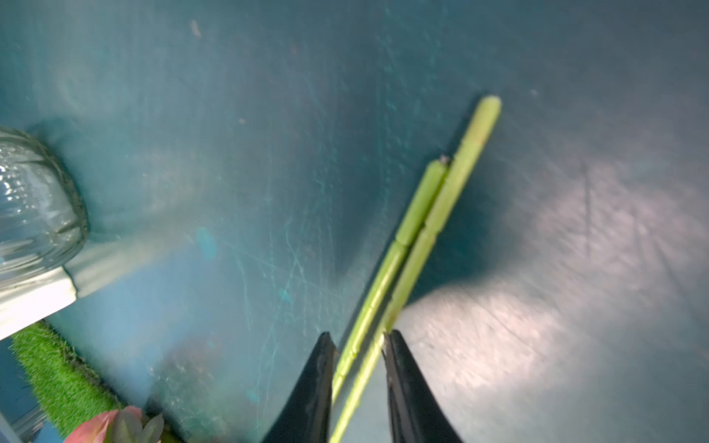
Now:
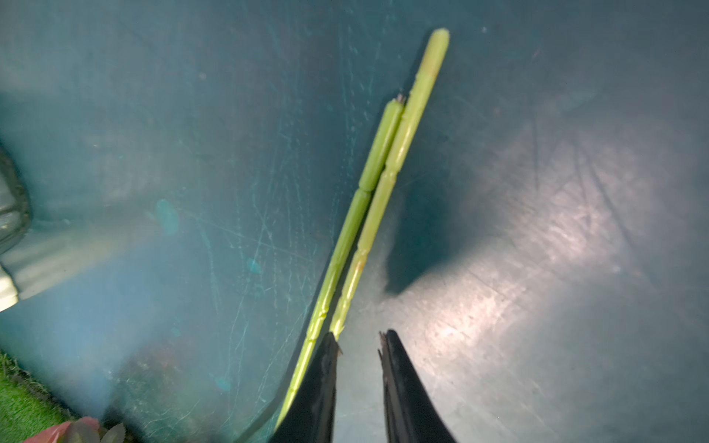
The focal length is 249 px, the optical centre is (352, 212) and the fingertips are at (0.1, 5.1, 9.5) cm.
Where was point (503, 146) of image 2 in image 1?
[550, 210]
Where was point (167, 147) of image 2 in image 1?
[207, 181]
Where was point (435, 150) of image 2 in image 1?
[473, 208]
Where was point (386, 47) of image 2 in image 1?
[425, 105]
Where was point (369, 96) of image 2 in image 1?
[405, 150]
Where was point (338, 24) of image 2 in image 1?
[375, 81]
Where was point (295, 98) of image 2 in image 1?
[331, 147]
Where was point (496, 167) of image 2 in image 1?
[542, 230]
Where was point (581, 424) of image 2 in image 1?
out of view
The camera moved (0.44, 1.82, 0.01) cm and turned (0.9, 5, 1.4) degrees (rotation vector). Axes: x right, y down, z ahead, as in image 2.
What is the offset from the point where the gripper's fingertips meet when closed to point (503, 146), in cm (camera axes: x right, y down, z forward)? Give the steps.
Same point in image 1: (550, 210)
Lens distortion: small
With the camera's turn undone = (550, 210) rotated by (-0.9, -5, -1.4) degrees = (517, 210)
Disparity in y = 210 - 146 = 64 px
Pixels from centre = 210 - 212 = -2 px
Depth = (focal length × move down - pixels from centre × move ahead) / disparity = (249 × 1.82 - (-2) × 0.01) / 64 = (453.18 - (-0.02)) / 64 = 453.2 / 64 = 7.1 cm
Right of the camera ≈ 4.3 cm
Down from the camera ≈ -1.7 cm
From the fingertips = (right, down, depth) - fingertips = (4.3, -1.7, 7.1) - (0.1, 5.1, 9.5) = (4.2, -6.8, -2.4) cm
Between the fingers? no
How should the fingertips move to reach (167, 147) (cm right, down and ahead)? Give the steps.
Same point in image 1: (207, 181)
Lens distortion: small
With the camera's turn undone = (207, 181) rotated by (-0.9, -5, -1.4) degrees = (176, 187)
Disparity in y = 187 - 147 = 40 px
Pixels from centre = 187 - 212 = -25 px
Depth = (focal length × move down - pixels from centre × move ahead) / disparity = (249 × 1.82 - (-25) × 0.01) / 40 = (453.18 - (-0.25)) / 40 = 453.43 / 40 = 11.3 cm
Right of the camera ≈ -8.5 cm
Down from the camera ≈ -2.8 cm
From the fingertips = (right, down, depth) - fingertips = (-8.5, -2.8, 11.3) - (0.1, 5.1, 9.5) = (-8.6, -7.9, 1.8) cm
Between the fingers? no
